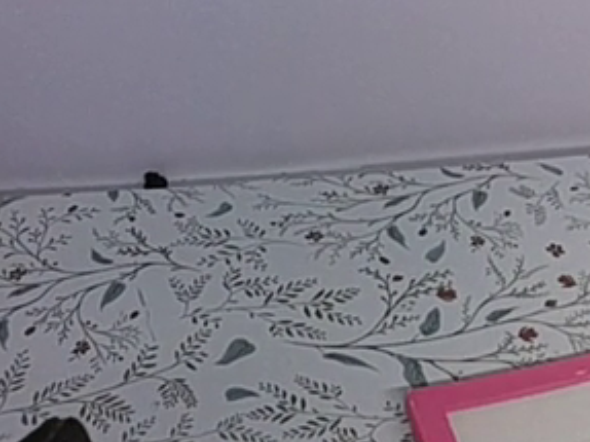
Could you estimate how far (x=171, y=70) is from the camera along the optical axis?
624mm

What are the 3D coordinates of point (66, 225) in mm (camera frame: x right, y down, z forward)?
(-209, 8, 623)

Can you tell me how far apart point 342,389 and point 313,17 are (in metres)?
0.323

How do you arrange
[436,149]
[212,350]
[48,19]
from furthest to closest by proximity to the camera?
[436,149]
[48,19]
[212,350]

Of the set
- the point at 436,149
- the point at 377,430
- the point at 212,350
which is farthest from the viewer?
the point at 436,149

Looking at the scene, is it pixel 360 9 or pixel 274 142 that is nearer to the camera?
pixel 360 9

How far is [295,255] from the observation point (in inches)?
23.42

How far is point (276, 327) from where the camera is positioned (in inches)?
20.98

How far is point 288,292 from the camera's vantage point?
0.562 metres

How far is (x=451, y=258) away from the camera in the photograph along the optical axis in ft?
1.928

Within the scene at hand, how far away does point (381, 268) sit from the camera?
0.582 m

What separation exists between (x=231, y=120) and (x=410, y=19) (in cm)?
19.4

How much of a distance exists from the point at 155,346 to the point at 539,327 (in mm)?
293

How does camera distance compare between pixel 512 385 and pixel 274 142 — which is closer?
pixel 512 385

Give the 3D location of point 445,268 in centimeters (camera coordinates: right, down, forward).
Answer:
(12.5, 4.1, 58.0)

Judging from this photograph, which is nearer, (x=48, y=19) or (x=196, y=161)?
(x=48, y=19)

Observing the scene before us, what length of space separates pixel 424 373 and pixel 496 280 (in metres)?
0.119

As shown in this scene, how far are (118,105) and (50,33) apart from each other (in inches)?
3.72

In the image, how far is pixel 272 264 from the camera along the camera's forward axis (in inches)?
23.12

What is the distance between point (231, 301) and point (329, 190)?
0.550ft

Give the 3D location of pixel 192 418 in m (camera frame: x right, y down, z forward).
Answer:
(-0.072, 0.136, 0.469)

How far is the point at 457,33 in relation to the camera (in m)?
0.631

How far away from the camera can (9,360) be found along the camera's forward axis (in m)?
0.500
